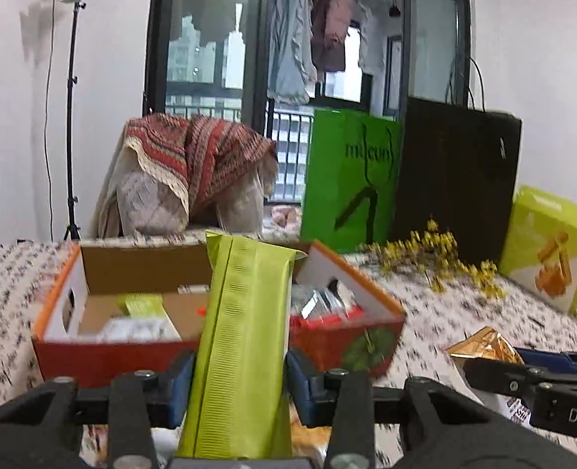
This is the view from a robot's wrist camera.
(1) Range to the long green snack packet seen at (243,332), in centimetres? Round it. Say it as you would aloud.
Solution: fourteen centimetres
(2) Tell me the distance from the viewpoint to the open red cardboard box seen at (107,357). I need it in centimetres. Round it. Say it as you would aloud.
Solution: twenty-four centimetres
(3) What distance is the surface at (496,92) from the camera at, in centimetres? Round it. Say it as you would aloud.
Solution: two hundred forty-four centimetres
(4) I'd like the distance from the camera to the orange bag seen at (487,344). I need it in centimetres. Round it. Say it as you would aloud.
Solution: twenty-one centimetres
